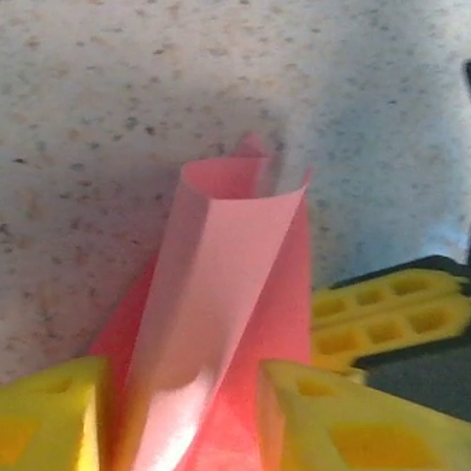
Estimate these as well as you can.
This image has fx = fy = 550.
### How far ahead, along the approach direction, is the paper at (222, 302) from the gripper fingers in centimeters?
1.2

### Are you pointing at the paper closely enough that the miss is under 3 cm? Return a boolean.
True

